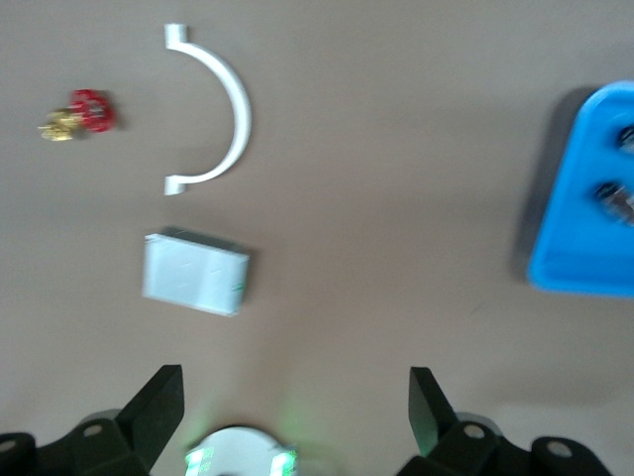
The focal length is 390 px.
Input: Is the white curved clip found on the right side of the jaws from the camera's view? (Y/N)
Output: N.
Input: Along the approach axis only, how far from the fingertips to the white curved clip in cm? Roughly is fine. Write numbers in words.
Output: Twenty-nine centimetres.
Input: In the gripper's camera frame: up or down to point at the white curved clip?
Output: Up.
